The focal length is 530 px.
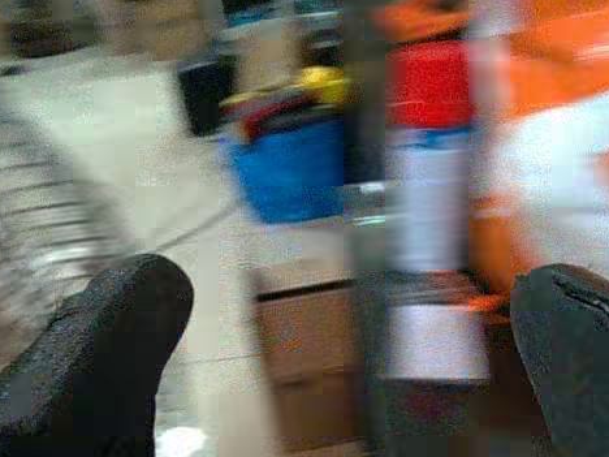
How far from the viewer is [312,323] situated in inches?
33.59

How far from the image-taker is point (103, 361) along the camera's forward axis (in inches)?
2.71

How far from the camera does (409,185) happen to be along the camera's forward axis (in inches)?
15.84

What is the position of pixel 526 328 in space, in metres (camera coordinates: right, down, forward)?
(0.039, 0.018, 0.093)

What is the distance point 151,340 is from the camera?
8.3 centimetres

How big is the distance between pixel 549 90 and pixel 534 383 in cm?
22.2

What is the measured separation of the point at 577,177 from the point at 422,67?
126 millimetres

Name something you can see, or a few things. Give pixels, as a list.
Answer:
- blue bin (296, 164)

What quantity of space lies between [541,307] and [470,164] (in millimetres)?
284

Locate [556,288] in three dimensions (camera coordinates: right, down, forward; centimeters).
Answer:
(4.0, 0.9, 8.3)

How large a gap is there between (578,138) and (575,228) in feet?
0.160

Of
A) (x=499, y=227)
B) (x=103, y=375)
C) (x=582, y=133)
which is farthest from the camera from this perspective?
(x=499, y=227)

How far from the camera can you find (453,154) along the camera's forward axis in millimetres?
358

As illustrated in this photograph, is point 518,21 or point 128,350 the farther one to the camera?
point 518,21

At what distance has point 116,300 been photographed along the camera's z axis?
0.077 metres

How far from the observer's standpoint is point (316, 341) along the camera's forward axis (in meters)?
0.847

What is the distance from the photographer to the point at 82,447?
0.063 meters

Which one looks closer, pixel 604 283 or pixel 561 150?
pixel 604 283
